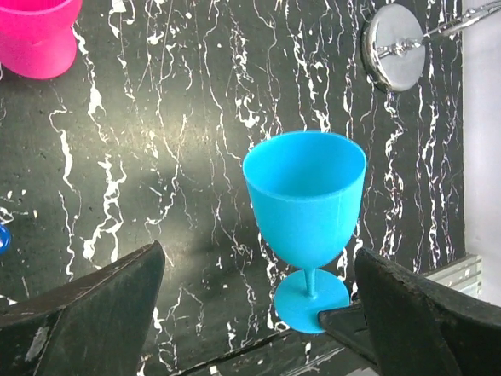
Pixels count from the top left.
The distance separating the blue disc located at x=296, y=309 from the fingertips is 18.7 centimeters.
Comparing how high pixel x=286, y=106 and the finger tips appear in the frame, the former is higher.
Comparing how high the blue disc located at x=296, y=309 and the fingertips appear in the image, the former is lower.
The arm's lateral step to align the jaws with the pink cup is 20.4 centimeters left.
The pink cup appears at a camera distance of 31.7 centimeters.
